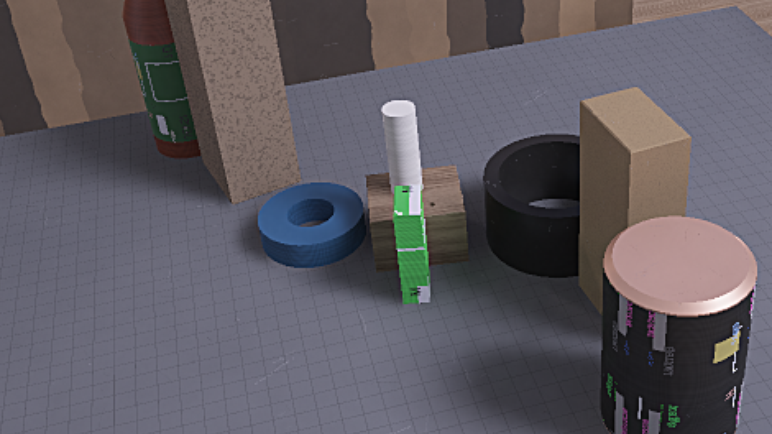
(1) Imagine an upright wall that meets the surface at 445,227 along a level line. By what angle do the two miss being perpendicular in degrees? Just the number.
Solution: 90
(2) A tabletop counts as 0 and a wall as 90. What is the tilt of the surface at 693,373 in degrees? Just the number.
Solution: 90
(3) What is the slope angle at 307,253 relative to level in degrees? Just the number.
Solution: 89
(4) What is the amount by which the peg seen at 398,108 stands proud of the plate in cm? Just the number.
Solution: 6
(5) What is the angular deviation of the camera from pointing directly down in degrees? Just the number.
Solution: 54
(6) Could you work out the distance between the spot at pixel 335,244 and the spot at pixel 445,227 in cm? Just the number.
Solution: 8
